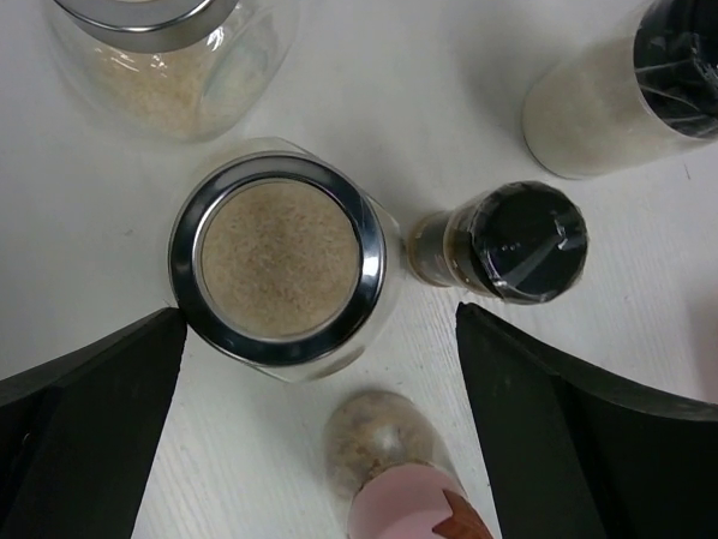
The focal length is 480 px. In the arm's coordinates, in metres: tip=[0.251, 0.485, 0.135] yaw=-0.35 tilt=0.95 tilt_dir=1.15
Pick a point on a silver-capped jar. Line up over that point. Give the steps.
Silver-capped jar: at (283, 253)
Where the gripper would land: (319, 315)
Gap right in the image ≈ -0.010 m
Gap up in the image ≈ 0.019 m
Image right, in the arm's axes = (cos(yaw), sin(yaw)) = (cos(-0.35), sin(-0.35)) = (0.939, -0.343)
Image up, in the arm's axes = (-sin(yaw), cos(yaw)) = (0.343, 0.939)
Move = gap right × image right + gap up × image up = -0.010 × (0.939, -0.343) + 0.019 × (0.343, 0.939) = (-0.003, 0.021) m
New position = tip + move = (0.251, 0.485) + (-0.003, 0.021) = (0.248, 0.506) m
Length of the move = √((-0.003)² + 0.021²) = 0.021 m
Lined up to begin with (within 0.02 m)? 0.021 ≥ 0.02, so no
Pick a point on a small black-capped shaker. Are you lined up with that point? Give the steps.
Small black-capped shaker: at (510, 245)
Where the gripper would land: (319, 315)
Gap right in the image ≈ 0.062 m
Gap up in the image ≈ 0.022 m
Image right, in the arm's axes = (cos(yaw), sin(yaw)) = (cos(-0.35), sin(-0.35)) = (0.939, -0.343)
Image up, in the arm's axes = (-sin(yaw), cos(yaw)) = (0.343, 0.939)
Move = gap right × image right + gap up × image up = 0.062 × (0.939, -0.343) + 0.022 × (0.343, 0.939) = (0.066, -0.001) m
New position = tip + move = (0.251, 0.485) + (0.066, -0.001) = (0.317, 0.484) m
Length of the move = √(0.066² + (-0.001)²) = 0.066 m
Lined up (within 0.02 m)? 0.066 ≥ 0.02, so no
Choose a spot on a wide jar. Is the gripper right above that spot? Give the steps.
Wide jar: at (172, 47)
Where the gripper would land: (319, 315)
Gap right in the image ≈ -0.049 m
Gap up in the image ≈ 0.090 m
Image right, in the arm's axes = (cos(yaw), sin(yaw)) = (cos(-0.35), sin(-0.35)) = (0.939, -0.343)
Image up, in the arm's axes = (-sin(yaw), cos(yaw)) = (0.343, 0.939)
Move = gap right × image right + gap up × image up = -0.049 × (0.939, -0.343) + 0.090 × (0.343, 0.939) = (-0.015, 0.101) m
New position = tip + move = (0.251, 0.485) + (-0.015, 0.101) = (0.236, 0.586) m
Length of the move = √((-0.015)² + 0.101²) = 0.102 m
Lined up (within 0.02 m)? 0.102 ≥ 0.02, so no
